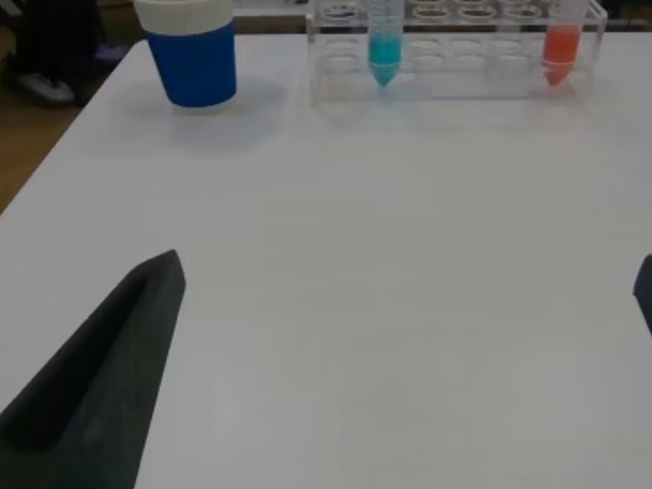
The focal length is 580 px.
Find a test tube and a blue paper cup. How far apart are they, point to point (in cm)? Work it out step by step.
Test tube: pixel (380, 49), depth ≈ 46.8 cm
Blue paper cup: pixel (185, 2), depth ≈ 41.2 cm
Offset in the image plane ≈ 14.2 cm
Depth offset = 46.8 − 41.2 = 5.6 cm
Straight-line distance = √(offset in the image plane² + depth offset²) = √(14.2² + 5.6²) = 15.3 cm
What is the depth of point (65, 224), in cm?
37.4
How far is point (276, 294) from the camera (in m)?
0.326
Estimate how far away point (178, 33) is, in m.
0.429
